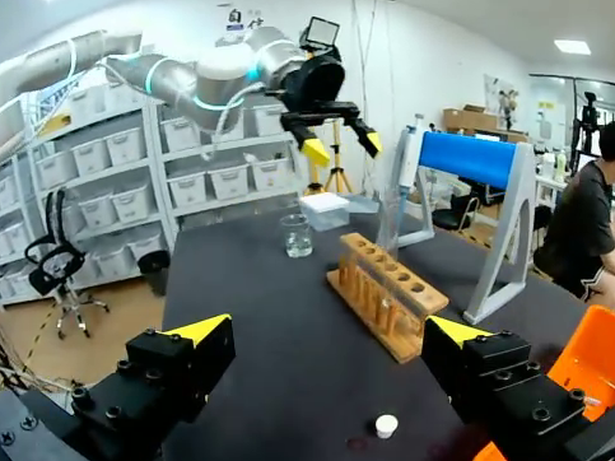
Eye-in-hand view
Along the camera's viewing axis, the spot at pixel 402,68 is 2.6 metres out.
From the viewpoint of this photo, the spot at pixel 217,203 is 1.9 metres away.
In this image, the depth of the spot at pixel 243,121 is roughly 1.9 metres.
In this image, the depth of the spot at pixel 476,217 is roughly 2.3 metres.
Going straight from the spot at pixel 392,17 to the spot at pixel 217,203 covers 2.9 metres.
Relative to the camera, the spot at pixel 447,432 sits at a depth of 0.2 metres.
Taking depth into account, the spot at pixel 476,217 and the spot at pixel 243,121 are 2.3 metres apart.
